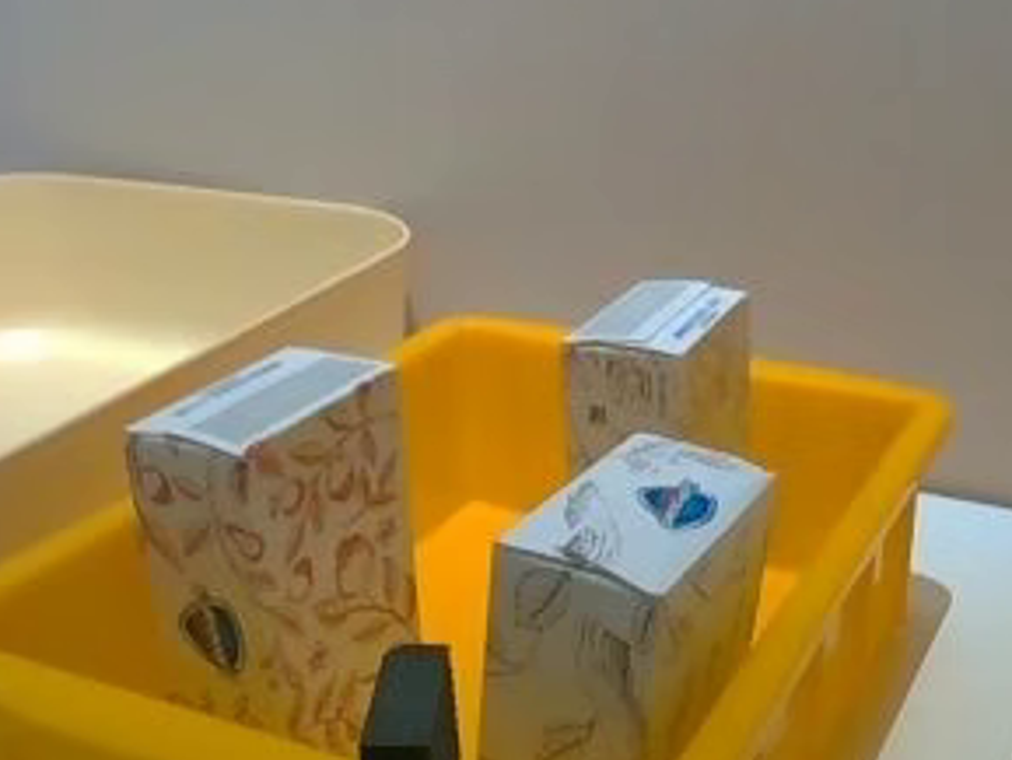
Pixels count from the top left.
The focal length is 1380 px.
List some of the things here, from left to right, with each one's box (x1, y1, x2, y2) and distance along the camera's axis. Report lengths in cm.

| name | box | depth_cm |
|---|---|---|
| small patterned box | [126, 350, 417, 753] | 30.8 |
| small patterned box | [564, 280, 749, 473] | 35.8 |

